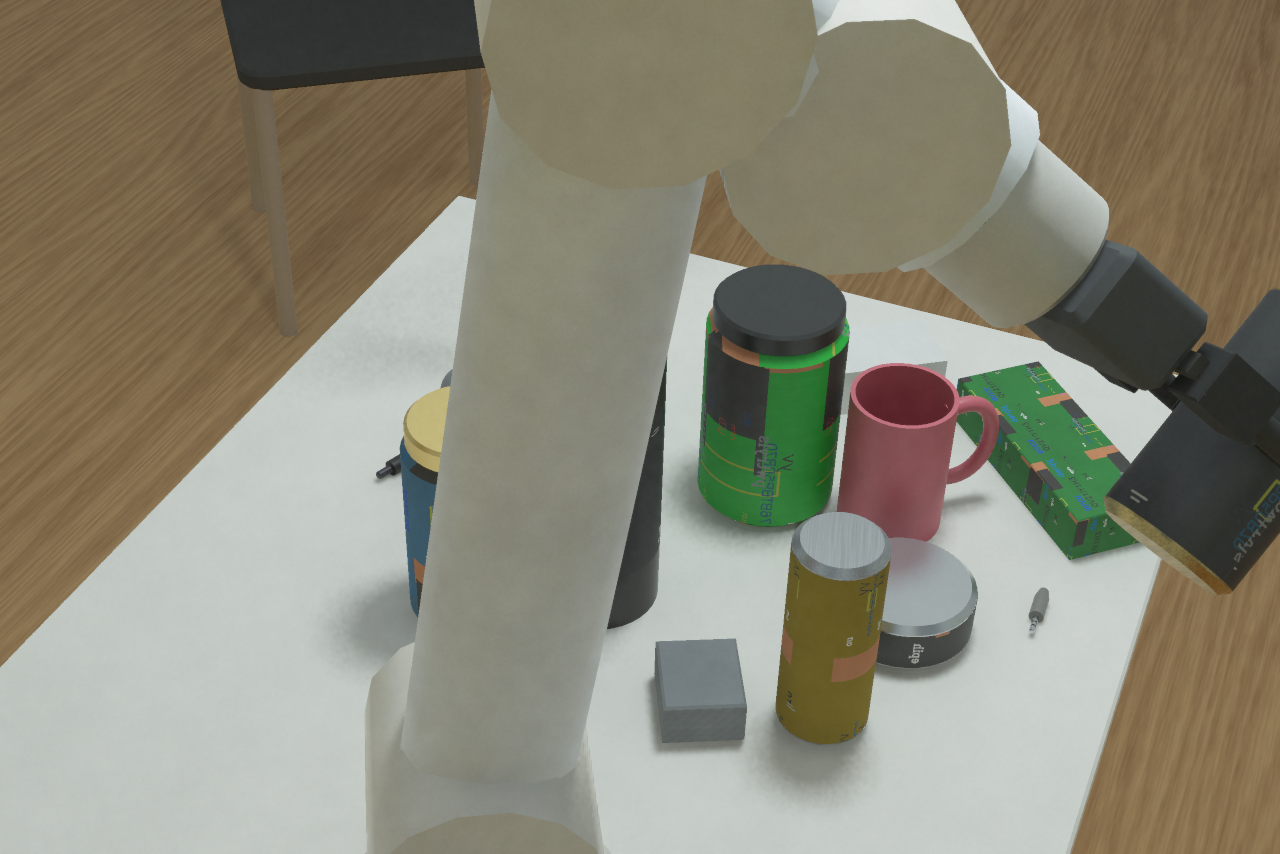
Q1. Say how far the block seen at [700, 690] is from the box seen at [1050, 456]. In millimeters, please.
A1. Approximately 310 millimeters

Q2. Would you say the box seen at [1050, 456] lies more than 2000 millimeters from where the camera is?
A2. No

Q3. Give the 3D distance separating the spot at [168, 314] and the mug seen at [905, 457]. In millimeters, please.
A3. Approximately 2087 millimeters

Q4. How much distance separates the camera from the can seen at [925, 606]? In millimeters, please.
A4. Approximately 1108 millimeters

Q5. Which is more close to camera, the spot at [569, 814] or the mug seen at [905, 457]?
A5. The spot at [569, 814]

